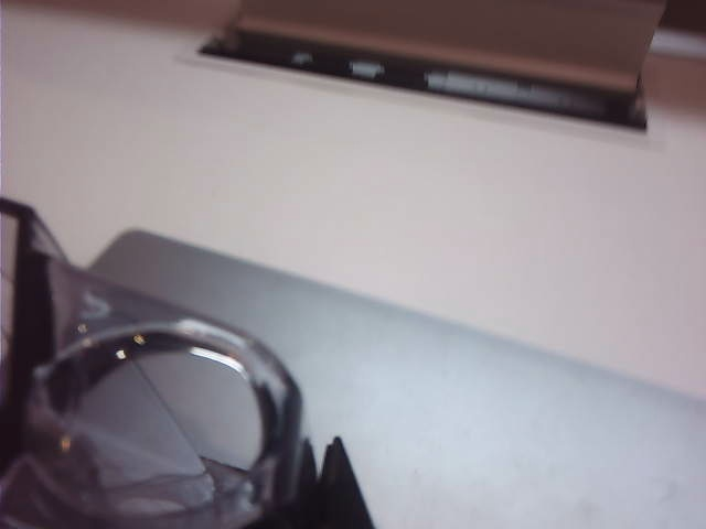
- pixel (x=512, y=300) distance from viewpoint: 26.9 cm
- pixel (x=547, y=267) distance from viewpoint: 28.6 cm
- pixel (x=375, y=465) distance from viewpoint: 18.8 cm
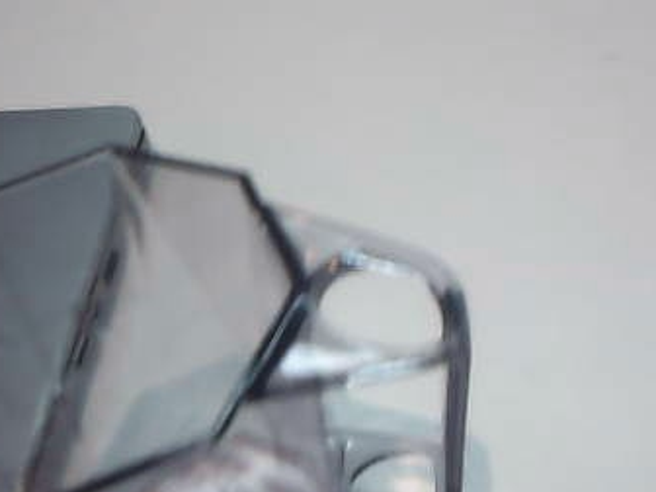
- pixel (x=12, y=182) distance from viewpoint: 30.8 cm
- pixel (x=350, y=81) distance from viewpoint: 34.9 cm
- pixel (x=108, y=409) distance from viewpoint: 26.4 cm
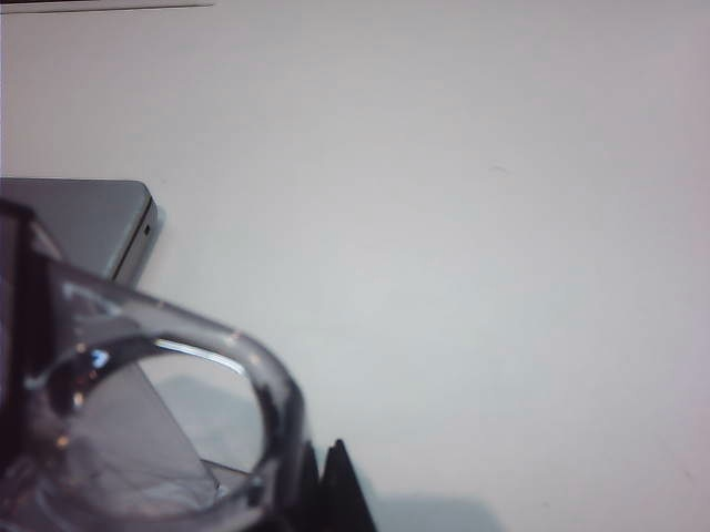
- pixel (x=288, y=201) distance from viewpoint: 25.9 cm
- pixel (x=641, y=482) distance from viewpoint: 16.7 cm
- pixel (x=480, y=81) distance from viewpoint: 31.4 cm
